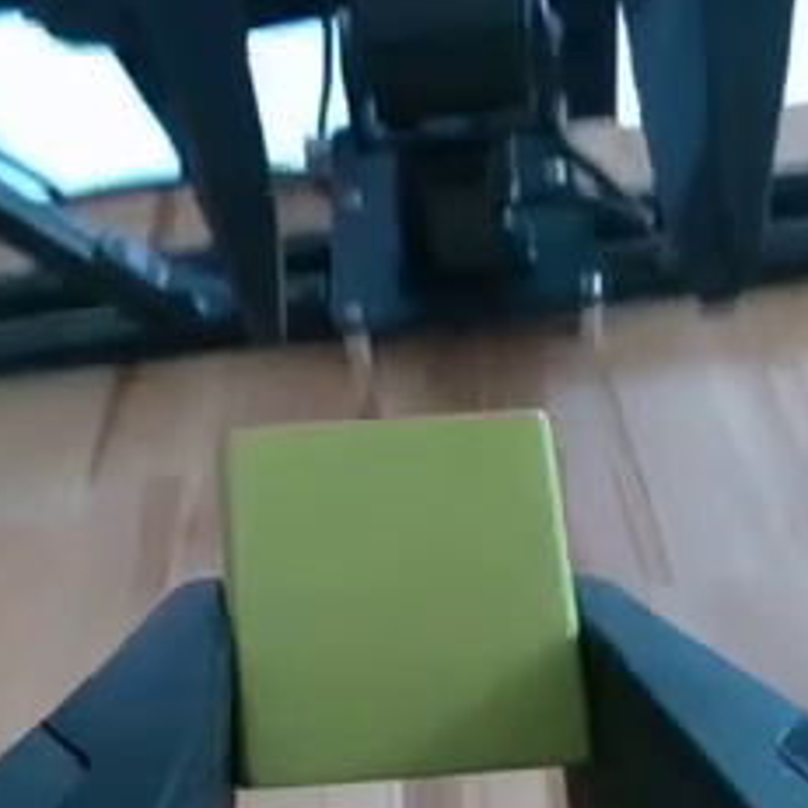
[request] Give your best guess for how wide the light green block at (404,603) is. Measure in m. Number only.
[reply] 0.029
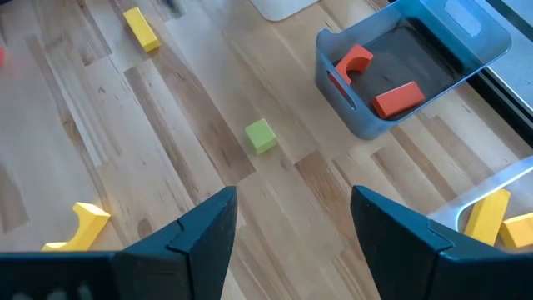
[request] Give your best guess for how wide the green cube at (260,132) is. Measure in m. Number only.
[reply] 0.029
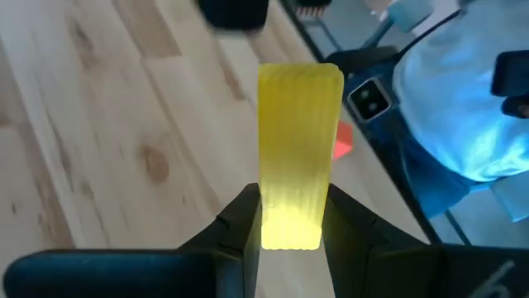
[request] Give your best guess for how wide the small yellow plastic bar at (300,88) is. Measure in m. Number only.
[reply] 0.023
